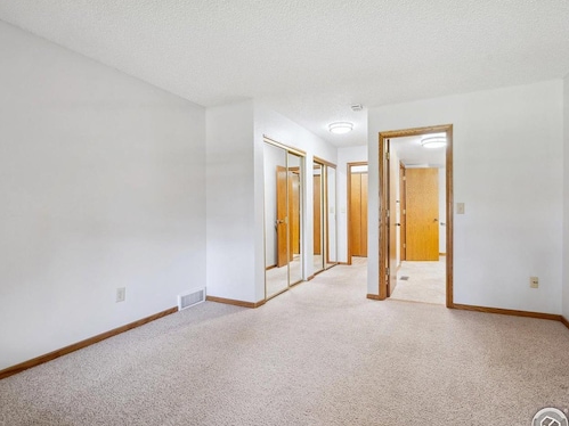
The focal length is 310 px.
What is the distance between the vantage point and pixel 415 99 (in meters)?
3.46

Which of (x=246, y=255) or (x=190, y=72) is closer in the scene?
(x=190, y=72)

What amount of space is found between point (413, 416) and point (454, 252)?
7.20 ft

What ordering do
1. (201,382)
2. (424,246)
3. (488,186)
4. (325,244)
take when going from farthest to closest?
(424,246), (325,244), (488,186), (201,382)

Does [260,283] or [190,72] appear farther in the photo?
[260,283]

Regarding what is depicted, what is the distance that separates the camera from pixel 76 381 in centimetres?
212

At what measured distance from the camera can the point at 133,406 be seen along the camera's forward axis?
5.93 ft

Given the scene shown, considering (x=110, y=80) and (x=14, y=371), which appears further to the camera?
(x=110, y=80)

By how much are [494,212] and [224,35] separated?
9.94 ft

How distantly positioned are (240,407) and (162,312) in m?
1.91

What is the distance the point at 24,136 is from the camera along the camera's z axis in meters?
2.34

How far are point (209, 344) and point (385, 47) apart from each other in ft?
9.19

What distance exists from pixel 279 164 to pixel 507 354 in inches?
140

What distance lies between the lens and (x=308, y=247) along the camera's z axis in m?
4.93

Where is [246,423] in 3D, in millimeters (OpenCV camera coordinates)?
(-190, 1099, 1595)

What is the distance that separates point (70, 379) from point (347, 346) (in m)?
1.96

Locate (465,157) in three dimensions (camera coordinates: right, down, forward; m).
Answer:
(1.98, -0.60, 3.23)

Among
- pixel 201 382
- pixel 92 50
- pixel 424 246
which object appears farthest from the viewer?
pixel 424 246

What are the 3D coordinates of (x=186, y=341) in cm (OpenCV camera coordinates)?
(-84, 112, 271)

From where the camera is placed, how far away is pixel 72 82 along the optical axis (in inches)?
104

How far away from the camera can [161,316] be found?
332 centimetres

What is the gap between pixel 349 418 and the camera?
62.0 inches

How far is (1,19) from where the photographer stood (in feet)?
7.43
